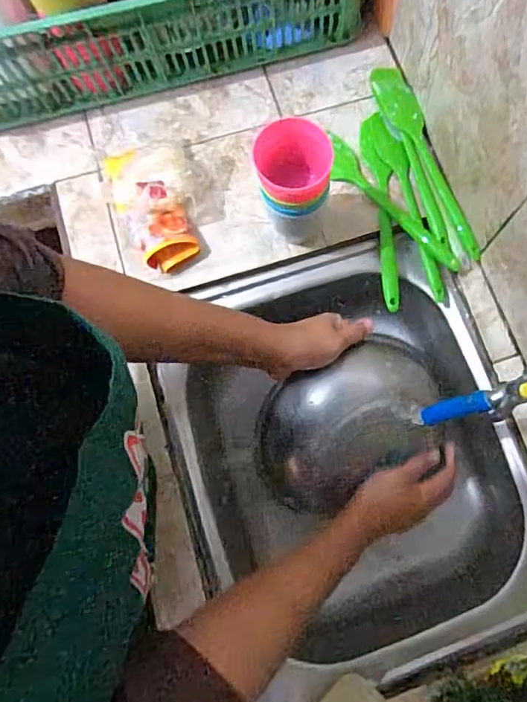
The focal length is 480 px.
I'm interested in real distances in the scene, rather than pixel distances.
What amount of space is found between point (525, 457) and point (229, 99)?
1.968ft

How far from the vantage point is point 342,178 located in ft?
2.020

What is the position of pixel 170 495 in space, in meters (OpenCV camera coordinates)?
(-0.095, 0.157, 0.569)

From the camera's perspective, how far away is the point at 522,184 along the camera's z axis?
1.418 feet

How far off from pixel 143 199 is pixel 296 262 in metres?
0.199

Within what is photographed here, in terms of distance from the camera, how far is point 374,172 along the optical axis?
614 mm

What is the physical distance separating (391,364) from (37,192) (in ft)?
1.636

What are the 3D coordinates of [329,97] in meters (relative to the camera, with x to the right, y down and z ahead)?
(0.098, -0.354, 0.642)

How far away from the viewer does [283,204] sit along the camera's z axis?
0.491 metres

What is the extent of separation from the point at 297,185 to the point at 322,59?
12.62 inches

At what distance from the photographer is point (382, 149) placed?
608mm

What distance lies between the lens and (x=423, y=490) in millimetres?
513

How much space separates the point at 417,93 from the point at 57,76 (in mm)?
449

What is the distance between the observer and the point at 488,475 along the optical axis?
2.089 ft

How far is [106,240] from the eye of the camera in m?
0.640

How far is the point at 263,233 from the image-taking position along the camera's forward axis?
618mm

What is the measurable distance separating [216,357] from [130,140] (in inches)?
13.76

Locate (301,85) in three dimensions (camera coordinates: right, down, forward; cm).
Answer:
(5.9, -36.9, 64.5)
